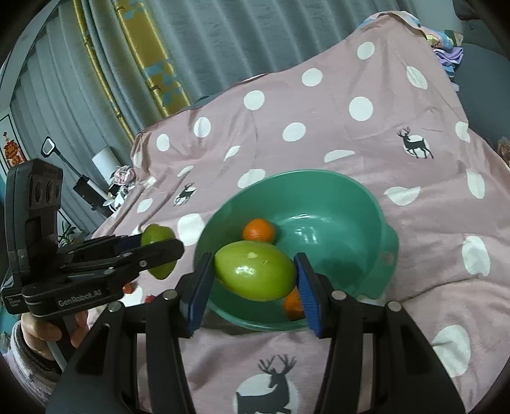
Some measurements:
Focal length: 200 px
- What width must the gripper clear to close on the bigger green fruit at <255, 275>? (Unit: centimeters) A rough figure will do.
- That'd be about 5 cm.
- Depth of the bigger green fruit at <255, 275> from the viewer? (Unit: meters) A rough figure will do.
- It's roughly 0.10 m from the lens.
